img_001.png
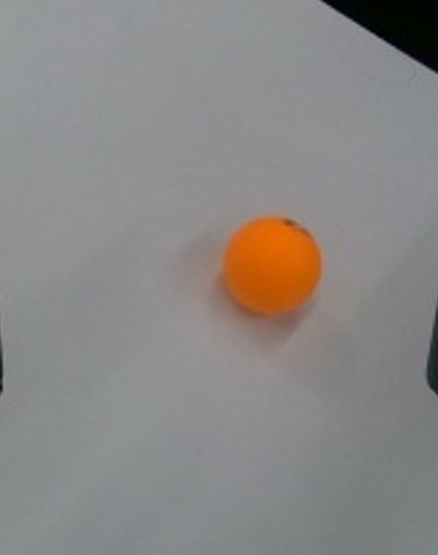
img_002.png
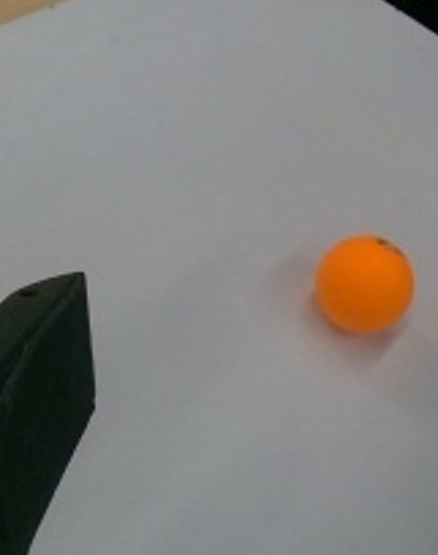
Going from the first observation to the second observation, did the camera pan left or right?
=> left
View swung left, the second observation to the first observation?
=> no
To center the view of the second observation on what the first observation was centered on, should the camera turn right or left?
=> right
